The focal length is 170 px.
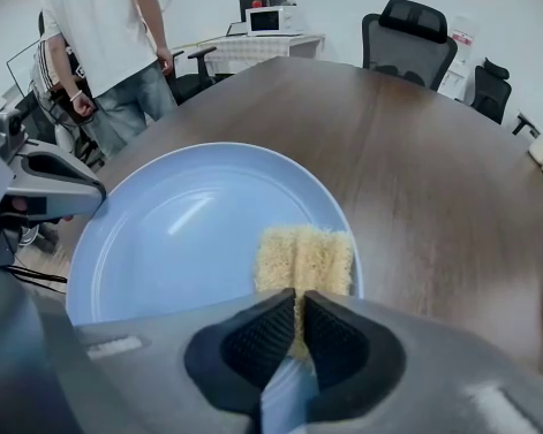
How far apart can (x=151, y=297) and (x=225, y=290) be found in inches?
2.75

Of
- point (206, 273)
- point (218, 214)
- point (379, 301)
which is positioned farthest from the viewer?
point (218, 214)

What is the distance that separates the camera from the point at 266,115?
0.27m

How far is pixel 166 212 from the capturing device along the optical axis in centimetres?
17.7

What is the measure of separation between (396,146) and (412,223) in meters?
0.14

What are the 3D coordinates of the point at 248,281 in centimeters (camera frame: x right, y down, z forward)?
(-1.9, 5.2, 13.9)

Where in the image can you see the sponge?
(304,252)

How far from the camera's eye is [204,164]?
187mm

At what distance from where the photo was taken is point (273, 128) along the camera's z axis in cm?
24.9

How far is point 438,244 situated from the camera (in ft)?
0.44

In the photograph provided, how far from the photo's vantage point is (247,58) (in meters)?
1.34

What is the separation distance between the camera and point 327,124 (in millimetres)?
245

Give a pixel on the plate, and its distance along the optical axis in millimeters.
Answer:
[178,225], 171 millimeters

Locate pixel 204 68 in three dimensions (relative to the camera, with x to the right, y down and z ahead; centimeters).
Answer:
(-63.9, -129.6, 122.5)

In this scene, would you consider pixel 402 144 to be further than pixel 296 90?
No

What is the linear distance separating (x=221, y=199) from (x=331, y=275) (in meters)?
0.13

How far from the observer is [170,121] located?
0.30 meters

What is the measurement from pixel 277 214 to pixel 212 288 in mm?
84

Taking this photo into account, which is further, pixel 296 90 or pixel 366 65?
pixel 366 65
